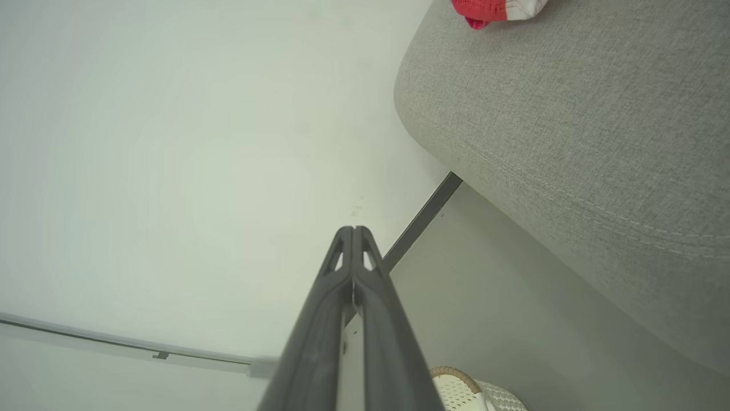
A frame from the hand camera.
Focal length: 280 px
Input: Compute the depth of the surface at [142, 56] in camera coordinates. [centimetres] Answer in JSON.
Output: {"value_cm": 44.1}
Input: Depth estimate for the surface at [124, 365], please. [centimetres] Answer in JSON.
Output: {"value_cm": 75.8}
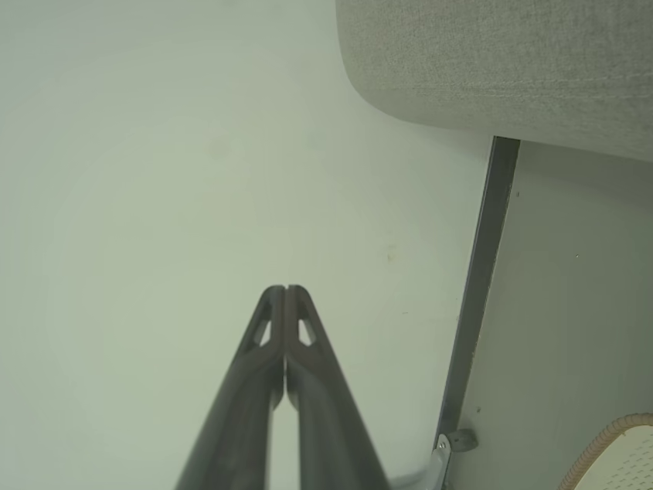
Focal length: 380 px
Input: Compute the depth of the surface at [35, 90] in camera coordinates. [centimetres] Answer in JSON.
Output: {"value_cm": 46.7}
Input: Depth estimate for the surface at [35, 364], please. [centimetres] Answer in JSON.
Output: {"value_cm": 58.9}
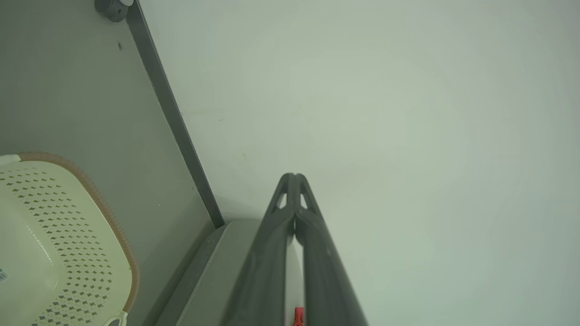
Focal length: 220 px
Input: Compute the depth of the surface at [495, 64] in camera coordinates. [centimetres] Answer in JSON.
Output: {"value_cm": 46.5}
Input: Depth estimate for the surface at [406, 15], please. [centimetres] Answer in JSON.
Output: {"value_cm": 45.5}
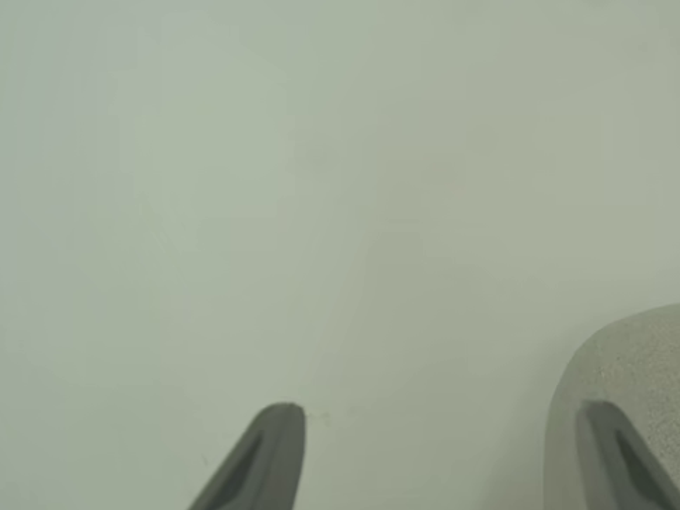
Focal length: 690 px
Input: Compute the depth of the surface at [507, 384] in camera coordinates. [centimetres] Answer in JSON.
Output: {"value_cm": 66.8}
Input: Depth estimate for the surface at [344, 211], please. [centimetres] Answer in JSON.
Output: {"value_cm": 64.0}
